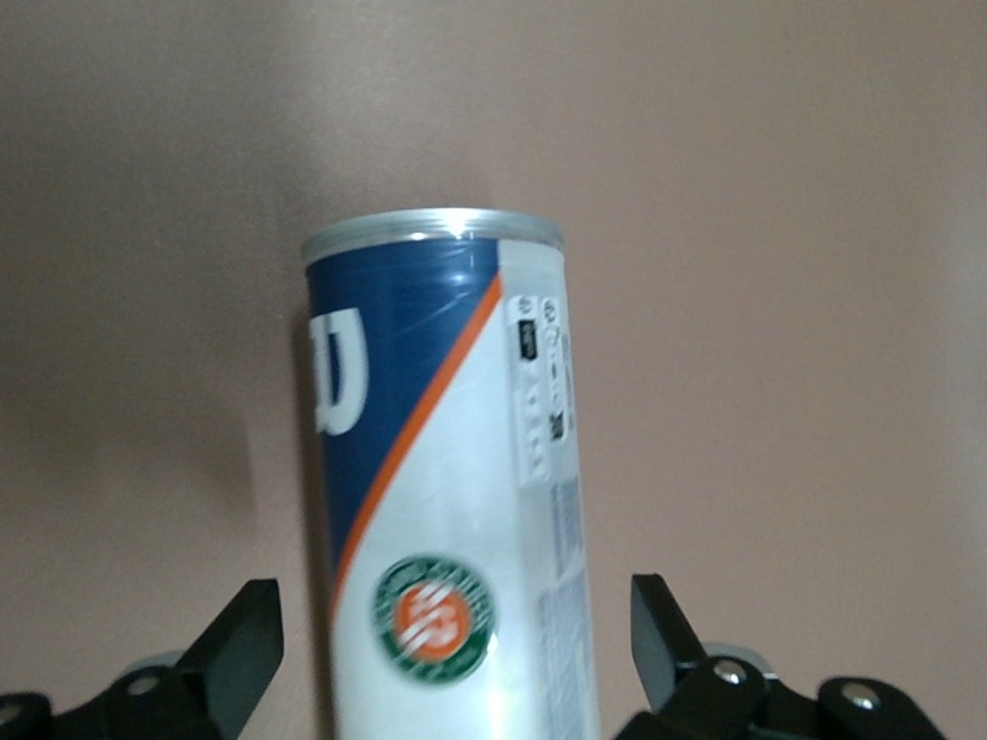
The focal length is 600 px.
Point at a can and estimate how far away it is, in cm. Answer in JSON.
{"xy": [460, 632], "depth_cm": 14.3}
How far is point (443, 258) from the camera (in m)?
0.146
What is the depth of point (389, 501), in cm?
14.5
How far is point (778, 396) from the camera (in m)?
0.260
